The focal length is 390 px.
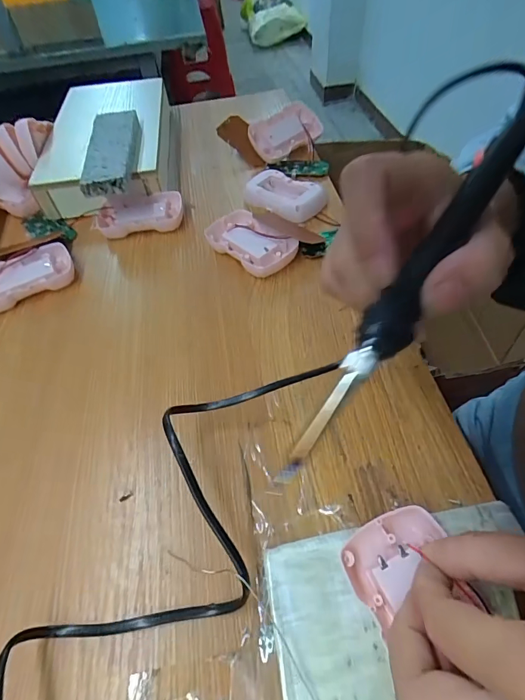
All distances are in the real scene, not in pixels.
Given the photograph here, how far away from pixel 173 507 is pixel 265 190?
32.8cm

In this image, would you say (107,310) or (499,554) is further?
(107,310)

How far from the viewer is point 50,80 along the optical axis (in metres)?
0.834

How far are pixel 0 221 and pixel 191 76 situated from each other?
1910 mm

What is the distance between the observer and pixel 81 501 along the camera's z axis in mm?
241

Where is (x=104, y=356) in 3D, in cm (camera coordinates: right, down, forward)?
(-12.8, 0.6, 31.4)

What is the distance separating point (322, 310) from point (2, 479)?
0.863 ft

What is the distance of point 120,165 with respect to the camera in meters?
0.381

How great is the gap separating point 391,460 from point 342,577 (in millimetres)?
76

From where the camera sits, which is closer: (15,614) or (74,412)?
(15,614)

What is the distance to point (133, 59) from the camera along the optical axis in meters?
0.782

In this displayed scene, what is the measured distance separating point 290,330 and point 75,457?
18.4cm

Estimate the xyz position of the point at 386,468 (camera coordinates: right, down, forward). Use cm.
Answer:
(7.7, 7.4, 24.1)

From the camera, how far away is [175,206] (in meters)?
0.421

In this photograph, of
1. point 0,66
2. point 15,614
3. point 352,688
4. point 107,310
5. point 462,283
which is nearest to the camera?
point 462,283

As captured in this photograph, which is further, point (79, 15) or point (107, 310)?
point (79, 15)

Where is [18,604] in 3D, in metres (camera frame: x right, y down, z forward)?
(-0.132, 0.138, 0.209)

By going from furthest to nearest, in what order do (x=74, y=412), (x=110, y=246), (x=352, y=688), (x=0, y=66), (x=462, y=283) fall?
(x=0, y=66) → (x=110, y=246) → (x=74, y=412) → (x=352, y=688) → (x=462, y=283)

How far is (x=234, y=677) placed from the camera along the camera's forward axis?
18.4 centimetres

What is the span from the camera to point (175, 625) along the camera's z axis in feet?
0.649

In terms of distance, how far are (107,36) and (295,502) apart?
7.488 ft

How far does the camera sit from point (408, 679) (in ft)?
0.458

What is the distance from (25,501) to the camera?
0.813 feet
